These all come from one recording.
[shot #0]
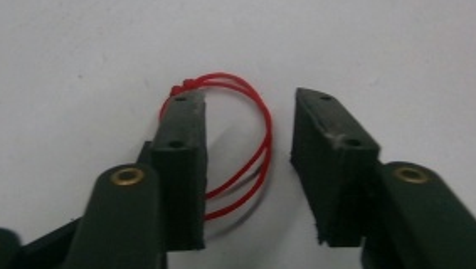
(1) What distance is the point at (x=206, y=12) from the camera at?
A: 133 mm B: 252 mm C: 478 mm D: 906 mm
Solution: A: 133 mm
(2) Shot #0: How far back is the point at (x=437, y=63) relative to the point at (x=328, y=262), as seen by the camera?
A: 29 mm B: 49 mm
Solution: A: 29 mm
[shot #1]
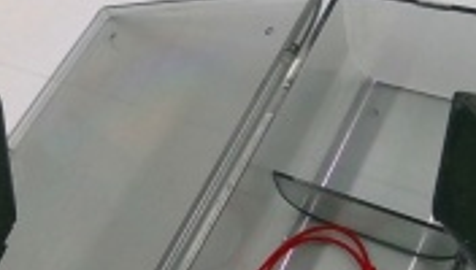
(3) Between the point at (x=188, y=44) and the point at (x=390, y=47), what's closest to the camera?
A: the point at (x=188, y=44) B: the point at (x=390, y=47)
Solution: B: the point at (x=390, y=47)
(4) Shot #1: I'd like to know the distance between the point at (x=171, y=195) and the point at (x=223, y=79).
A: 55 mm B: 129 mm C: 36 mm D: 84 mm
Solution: A: 55 mm
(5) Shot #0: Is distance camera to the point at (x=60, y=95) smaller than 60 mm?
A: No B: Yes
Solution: A: No
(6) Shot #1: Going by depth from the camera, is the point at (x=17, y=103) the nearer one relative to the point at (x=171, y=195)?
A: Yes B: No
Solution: B: No
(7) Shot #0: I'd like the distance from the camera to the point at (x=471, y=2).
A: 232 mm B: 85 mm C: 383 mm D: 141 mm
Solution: D: 141 mm
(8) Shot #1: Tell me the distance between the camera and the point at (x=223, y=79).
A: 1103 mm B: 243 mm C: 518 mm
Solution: B: 243 mm
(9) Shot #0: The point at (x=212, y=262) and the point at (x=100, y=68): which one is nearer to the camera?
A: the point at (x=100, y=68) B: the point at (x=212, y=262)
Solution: B: the point at (x=212, y=262)
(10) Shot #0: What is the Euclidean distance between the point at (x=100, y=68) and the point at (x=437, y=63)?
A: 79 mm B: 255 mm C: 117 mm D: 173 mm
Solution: C: 117 mm
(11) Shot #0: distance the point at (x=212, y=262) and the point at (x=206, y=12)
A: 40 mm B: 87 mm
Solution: B: 87 mm
